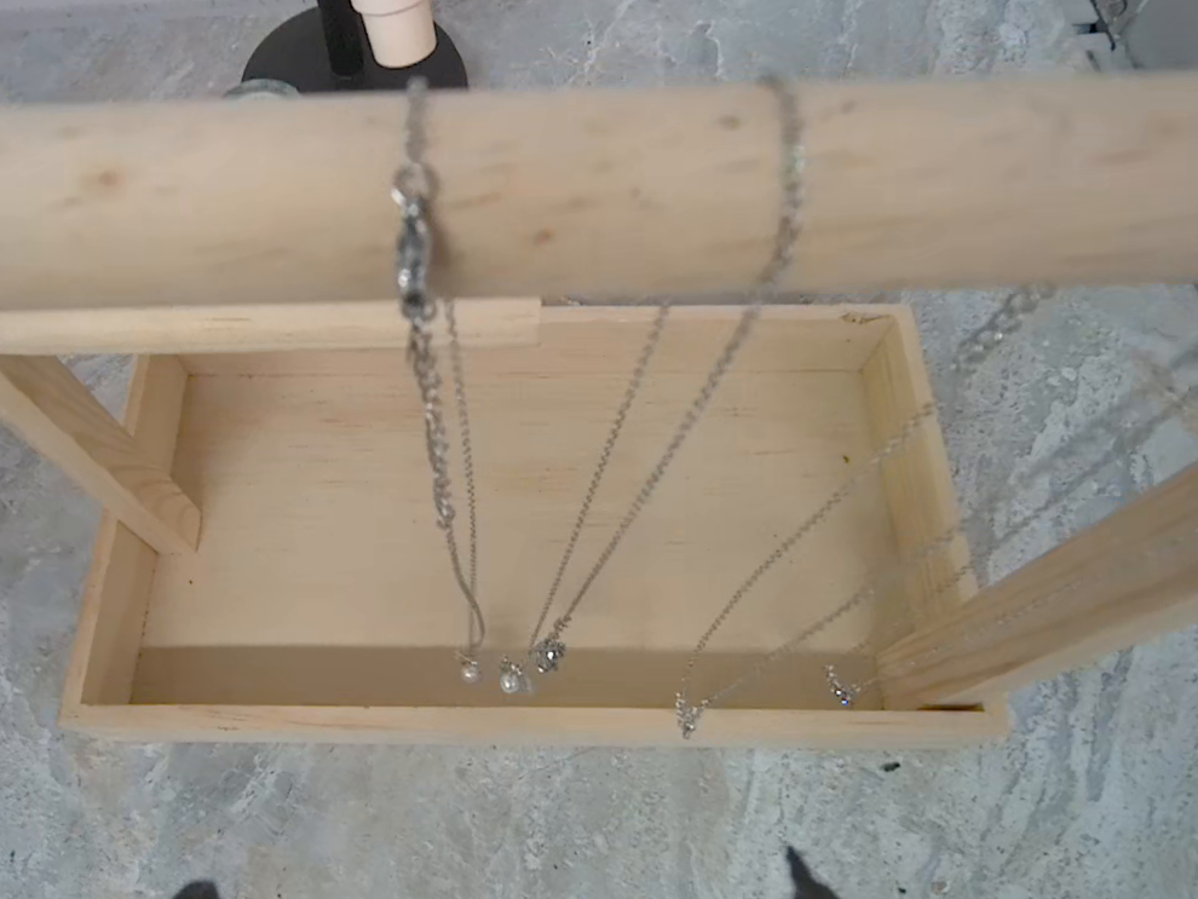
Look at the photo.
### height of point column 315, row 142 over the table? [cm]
24.6 centimeters

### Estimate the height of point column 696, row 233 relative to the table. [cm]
24.1 centimeters

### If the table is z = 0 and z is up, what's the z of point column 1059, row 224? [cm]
24.1 centimeters

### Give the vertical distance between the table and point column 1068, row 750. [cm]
0.0 centimeters

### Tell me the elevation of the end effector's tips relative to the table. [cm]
20.1 centimeters

